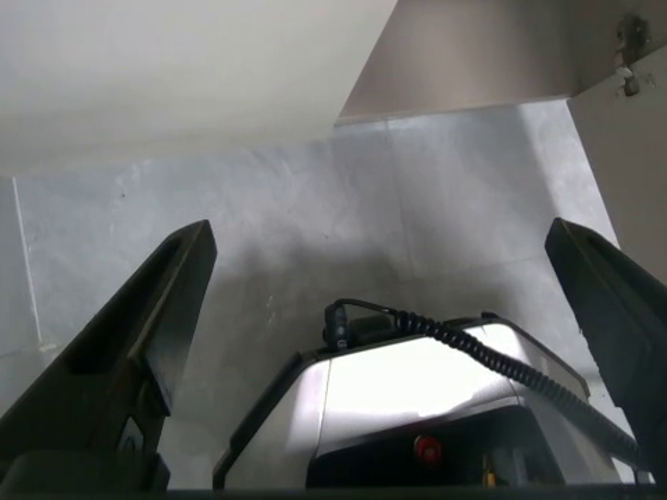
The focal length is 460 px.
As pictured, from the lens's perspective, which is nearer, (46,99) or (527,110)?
(46,99)

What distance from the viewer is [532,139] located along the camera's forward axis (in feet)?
2.55

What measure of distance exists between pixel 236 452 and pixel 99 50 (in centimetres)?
38.0

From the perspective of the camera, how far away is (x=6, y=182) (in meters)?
0.61

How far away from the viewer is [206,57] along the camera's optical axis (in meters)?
0.37

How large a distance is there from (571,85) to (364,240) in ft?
1.24

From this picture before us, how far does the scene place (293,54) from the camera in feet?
1.27

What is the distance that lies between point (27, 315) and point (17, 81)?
372mm

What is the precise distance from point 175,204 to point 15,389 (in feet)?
0.99

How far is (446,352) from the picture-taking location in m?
0.47

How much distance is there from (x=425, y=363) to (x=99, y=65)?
0.40 meters

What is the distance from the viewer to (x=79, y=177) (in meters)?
0.63

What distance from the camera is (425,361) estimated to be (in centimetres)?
47.0

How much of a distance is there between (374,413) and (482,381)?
0.12 m

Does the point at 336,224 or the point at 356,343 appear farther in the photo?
the point at 336,224

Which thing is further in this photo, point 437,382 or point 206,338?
point 206,338

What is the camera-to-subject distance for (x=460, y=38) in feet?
1.96

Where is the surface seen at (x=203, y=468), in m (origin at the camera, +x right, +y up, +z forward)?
(-0.187, -0.316, 0.653)

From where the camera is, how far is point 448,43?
23.33 inches

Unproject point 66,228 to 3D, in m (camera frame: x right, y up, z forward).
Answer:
(-0.362, 0.029, 0.626)

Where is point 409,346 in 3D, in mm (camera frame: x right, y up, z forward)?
(79, -100, 466)
